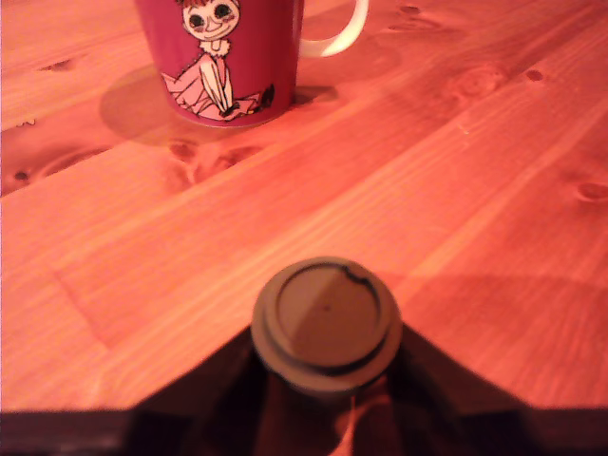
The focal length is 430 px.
Q: Please verify whether the lens is less than 20 centimetres from the capsule at (326, 323). (yes/no)
A: Yes
Q: Are the camera and the point at (262, 316) separated by more than 5.6 centimetres? (yes/no)
A: Yes
Q: From where this photo was taken, how far away is the point at (303, 292)? Roughly is fine.
A: 10 centimetres
Q: depth check: the point at (268, 217) vs the point at (70, 393), which is farther
A: The point at (268, 217)
